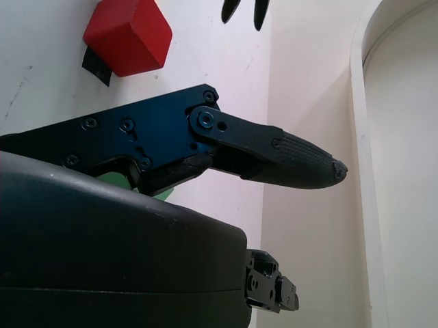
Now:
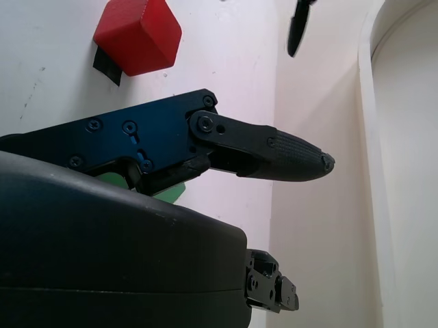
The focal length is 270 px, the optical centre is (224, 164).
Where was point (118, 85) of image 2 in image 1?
[107, 85]
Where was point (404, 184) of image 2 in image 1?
[394, 188]
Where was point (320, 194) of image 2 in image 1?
[312, 197]
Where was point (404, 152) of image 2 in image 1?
[394, 156]
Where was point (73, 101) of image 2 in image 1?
[61, 100]
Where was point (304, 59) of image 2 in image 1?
[298, 62]
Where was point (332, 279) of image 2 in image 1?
[322, 281]
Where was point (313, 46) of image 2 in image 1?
[307, 50]
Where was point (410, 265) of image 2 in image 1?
[399, 267]
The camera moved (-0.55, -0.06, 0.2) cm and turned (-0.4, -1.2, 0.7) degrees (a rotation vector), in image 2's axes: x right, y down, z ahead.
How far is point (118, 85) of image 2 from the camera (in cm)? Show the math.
Same point in image 1: (107, 85)
Lens distortion: small
Without the rotation = (107, 85) rotated by (0.4, 1.2, -0.7) degrees = (112, 85)
Parallax in x = 112 - 118 = -6 px, too small to triangulate
Estimated depth ≈ 23.6 cm
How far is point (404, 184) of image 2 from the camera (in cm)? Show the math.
Same point in image 1: (394, 188)
Lens distortion: small
Without the rotation = (394, 188) rotated by (0.4, 1.2, -0.7) degrees = (402, 184)
Parallax in x = 402 - 404 = -2 px, too small to triangulate
Estimated depth ≈ 73.4 cm
